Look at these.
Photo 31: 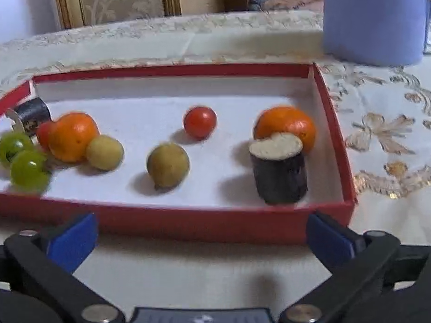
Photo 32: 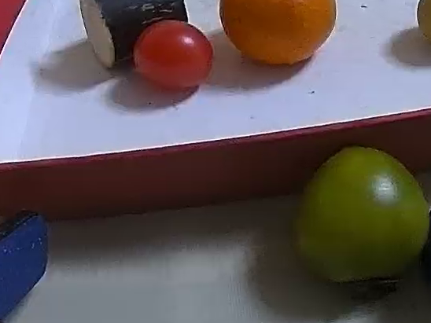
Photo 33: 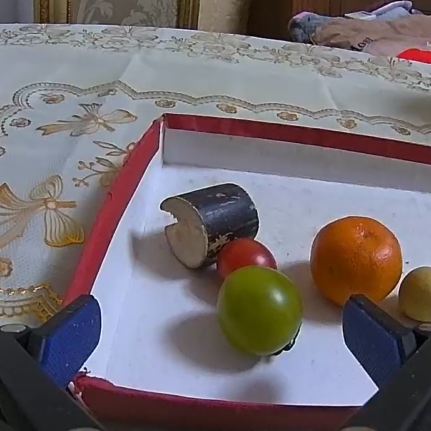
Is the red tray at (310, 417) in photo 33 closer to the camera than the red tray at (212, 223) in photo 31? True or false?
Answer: true
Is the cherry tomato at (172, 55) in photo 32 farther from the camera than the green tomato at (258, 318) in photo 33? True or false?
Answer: true
